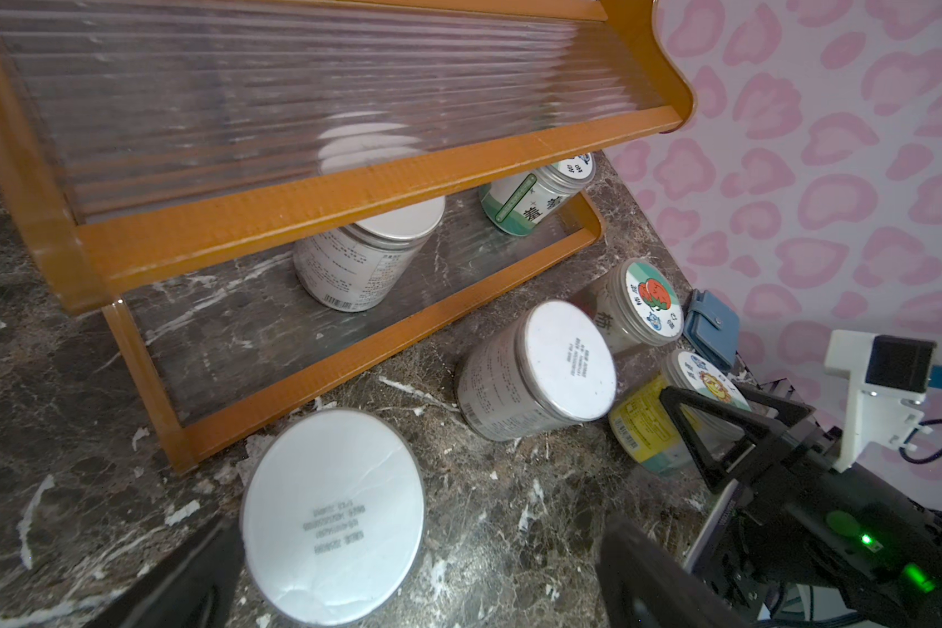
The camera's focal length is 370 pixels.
[INFO] the white-lidded container at (x=335, y=499) width estimate (millimeters): 82
[INFO] length (the white-lidded jar at (x=535, y=383)) (millimeters): 123
[INFO] closest between the white-lidded container at (x=335, y=499) and the white-lidded jar at (x=535, y=383): white-lidded container
[INFO] measured distance the white-lidded container at (x=335, y=499) to the white-lidded jar at (x=535, y=383) (millimeters): 146
